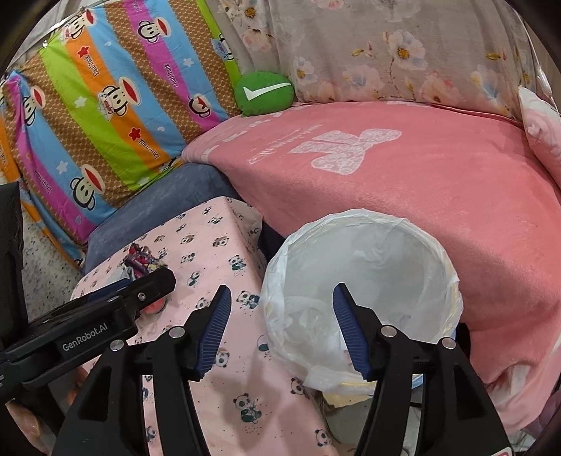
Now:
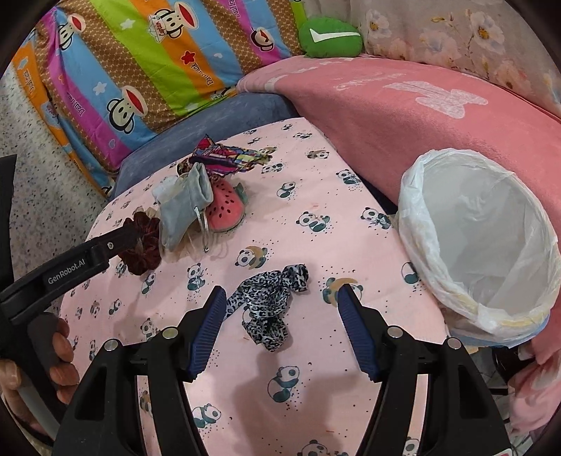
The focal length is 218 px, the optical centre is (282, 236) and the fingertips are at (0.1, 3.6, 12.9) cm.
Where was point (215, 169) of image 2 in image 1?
[138, 274]
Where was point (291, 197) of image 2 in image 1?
[195, 285]
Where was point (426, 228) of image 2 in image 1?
[272, 309]
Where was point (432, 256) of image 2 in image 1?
[273, 332]
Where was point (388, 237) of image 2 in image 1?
[252, 315]
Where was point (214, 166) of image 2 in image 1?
[137, 271]
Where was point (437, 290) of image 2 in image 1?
[276, 358]
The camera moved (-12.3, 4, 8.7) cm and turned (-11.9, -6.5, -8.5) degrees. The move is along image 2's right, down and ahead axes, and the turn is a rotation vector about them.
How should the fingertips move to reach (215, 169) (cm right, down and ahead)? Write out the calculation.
Match in image 1: (138, 274)
Lens distortion: too large to triangulate
Depth by eye: about 22.6 cm
Right of the camera: about -7.3 cm
Down from the camera: about -7.3 cm
From the fingertips = (right, down, depth) - fingertips = (-7.3, -7.3, 22.6) - (0.1, 3.6, 12.9) = (-7.4, -10.9, 9.7) cm
Between the fingers? no
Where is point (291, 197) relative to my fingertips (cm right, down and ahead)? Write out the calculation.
Match in image 1: (195, 285)
Lens distortion: too large to triangulate
Depth by eye: about 27.7 cm
Right of the camera: about 1.3 cm
Down from the camera: about -5.0 cm
From the fingertips = (right, down, depth) - fingertips = (1.3, -5.0, 27.7) - (0.1, 3.6, 12.9) = (1.2, -8.6, 14.8) cm
Between the fingers? no
